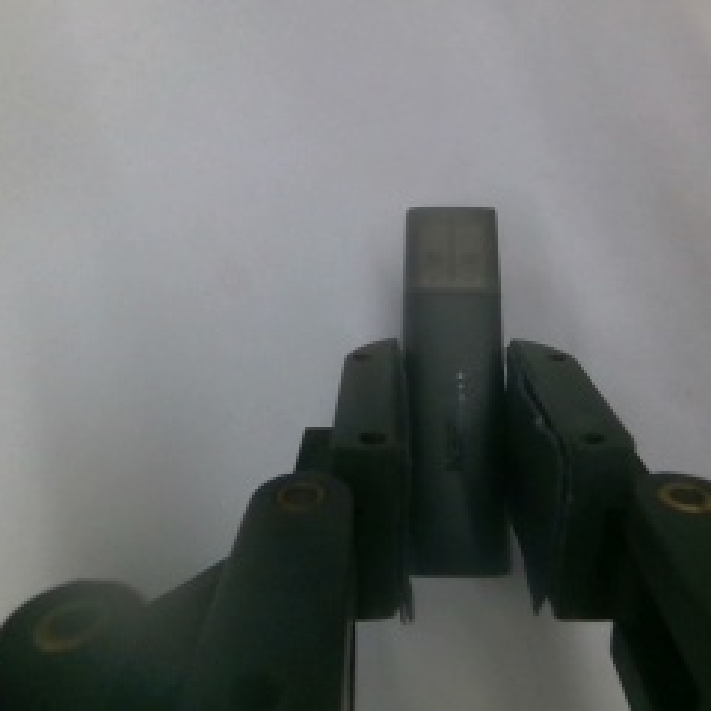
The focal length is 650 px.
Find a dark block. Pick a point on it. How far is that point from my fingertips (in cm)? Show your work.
Where the fingertips would meet: at (446, 392), depth ≈ 11.2 cm
Dark block: at (451, 386), depth ≈ 8.8 cm
Forward = object depth - fingertip depth = 8.8 - 11.2 = -2.4 cm
Right of the fingertips ≈ -0.1 cm
Down from the fingertips ≈ -0.2 cm
Distance = sqrt(forward^2 + right^2 + down^2) = sqrt((-2.4)^2 + (-0.1)^2 + (-0.2)^2) = 2.4 cm
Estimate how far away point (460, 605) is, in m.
0.119
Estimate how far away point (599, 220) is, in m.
0.137
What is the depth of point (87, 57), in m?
0.160
